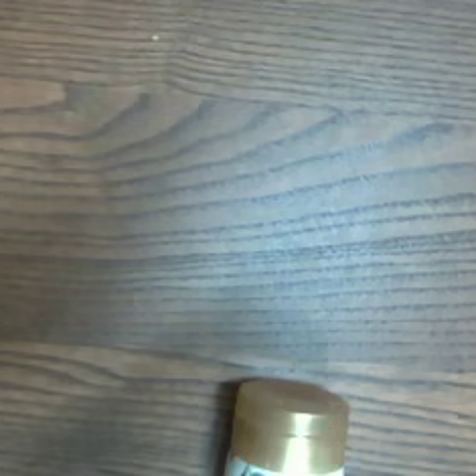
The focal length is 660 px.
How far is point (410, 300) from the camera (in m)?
0.31
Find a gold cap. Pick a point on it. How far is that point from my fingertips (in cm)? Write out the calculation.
Where the fingertips would meet: pixel (194, 463), depth: about 9.5 cm
Gold cap: pixel (290, 418), depth: about 26.0 cm
Ahead = object depth - fingertip depth = 26.0 - 9.5 = 16.5 cm
Right of the fingertips: about 3.6 cm
Down from the fingertips: about 4.0 cm
Straight-line distance = sqrt(ahead^2 + right^2 + down^2) = sqrt(16.5^2 + 3.6^2 + 4.0^2) = 17.4 cm
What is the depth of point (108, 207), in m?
0.31
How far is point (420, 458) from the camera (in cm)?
30.7
